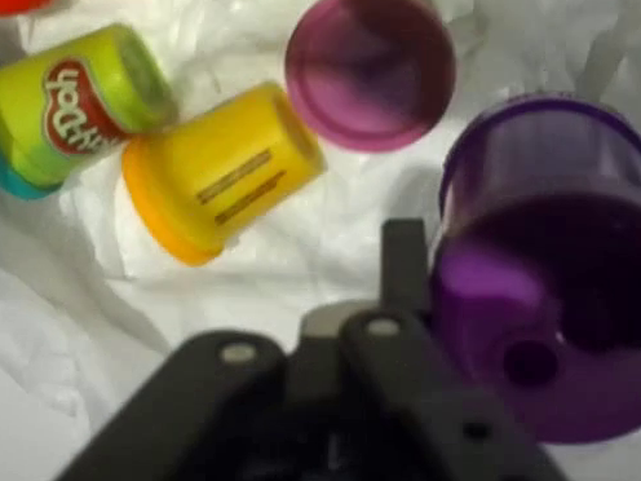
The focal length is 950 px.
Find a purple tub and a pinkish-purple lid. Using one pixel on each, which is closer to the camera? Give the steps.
Purple tub: at (566, 268), depth ~ 15.0 cm
Pinkish-purple lid: at (371, 51), depth ~ 28.1 cm
Comparison: 15.0 < 28.1
Closer: purple tub
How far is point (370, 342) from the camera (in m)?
0.12
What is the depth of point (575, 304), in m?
0.15
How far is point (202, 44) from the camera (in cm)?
33.6
